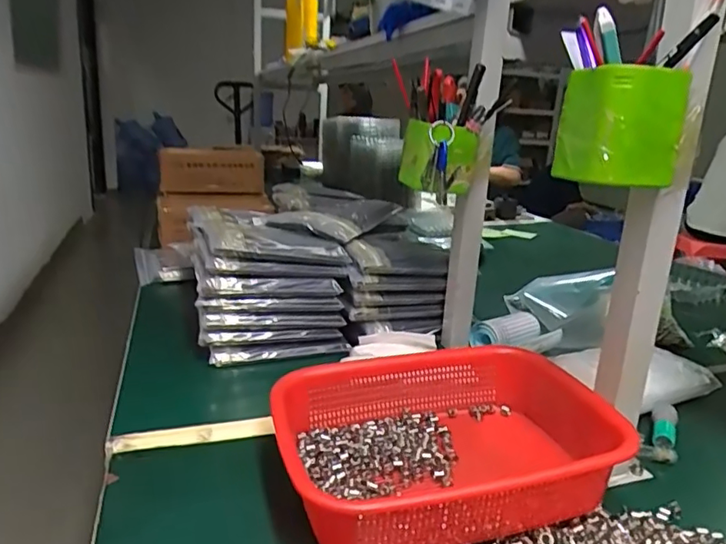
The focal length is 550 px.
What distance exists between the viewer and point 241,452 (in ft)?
1.80

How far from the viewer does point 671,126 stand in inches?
15.63

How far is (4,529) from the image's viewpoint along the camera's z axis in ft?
5.61

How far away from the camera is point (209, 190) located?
1599 millimetres

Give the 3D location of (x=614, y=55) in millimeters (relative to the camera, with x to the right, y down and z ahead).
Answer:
(179, -154, 392)

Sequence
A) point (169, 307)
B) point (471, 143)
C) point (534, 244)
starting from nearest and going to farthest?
1. point (471, 143)
2. point (169, 307)
3. point (534, 244)

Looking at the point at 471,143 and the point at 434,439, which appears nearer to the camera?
the point at 434,439

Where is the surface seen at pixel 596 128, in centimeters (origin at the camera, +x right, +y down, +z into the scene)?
(16.6, -10.2, 39.2)

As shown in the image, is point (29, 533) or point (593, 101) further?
point (29, 533)

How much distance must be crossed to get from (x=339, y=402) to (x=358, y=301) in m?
0.21

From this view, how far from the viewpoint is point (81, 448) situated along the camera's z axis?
6.698 feet

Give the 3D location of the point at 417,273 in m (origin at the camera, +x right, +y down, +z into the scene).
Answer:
(0.076, 0.002, 0.772)

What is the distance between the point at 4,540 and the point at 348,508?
1.84m

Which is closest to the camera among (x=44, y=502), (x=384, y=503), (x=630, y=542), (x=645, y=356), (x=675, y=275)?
(x=384, y=503)

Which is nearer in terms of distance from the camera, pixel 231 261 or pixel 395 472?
pixel 395 472

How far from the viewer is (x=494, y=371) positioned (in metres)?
0.59

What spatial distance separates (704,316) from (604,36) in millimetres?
864

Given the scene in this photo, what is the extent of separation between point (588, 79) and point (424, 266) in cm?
40.7

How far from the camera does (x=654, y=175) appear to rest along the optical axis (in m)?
0.41

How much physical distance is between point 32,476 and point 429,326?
176.7 centimetres

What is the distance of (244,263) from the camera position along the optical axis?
0.73 m

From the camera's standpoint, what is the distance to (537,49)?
0.71 m

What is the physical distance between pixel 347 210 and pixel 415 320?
23.2 cm
